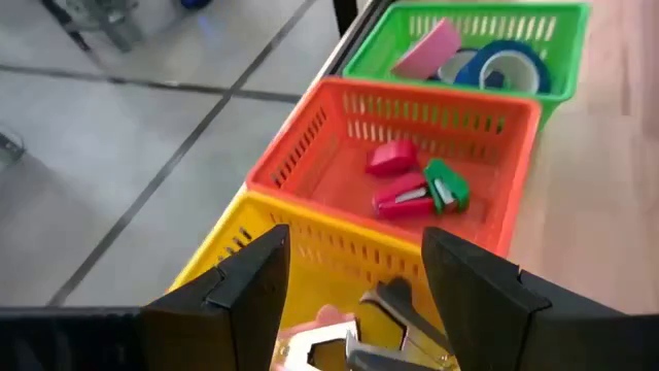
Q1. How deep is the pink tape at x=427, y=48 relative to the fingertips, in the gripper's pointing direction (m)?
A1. 0.195 meters

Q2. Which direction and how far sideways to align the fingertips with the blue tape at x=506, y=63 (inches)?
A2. right by 4.6 inches

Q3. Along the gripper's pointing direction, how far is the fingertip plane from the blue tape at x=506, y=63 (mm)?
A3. 165 millimeters

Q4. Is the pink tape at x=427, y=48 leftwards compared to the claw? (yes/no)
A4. no

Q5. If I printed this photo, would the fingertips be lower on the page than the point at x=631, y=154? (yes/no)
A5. yes

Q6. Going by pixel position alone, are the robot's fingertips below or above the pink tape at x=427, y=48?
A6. below

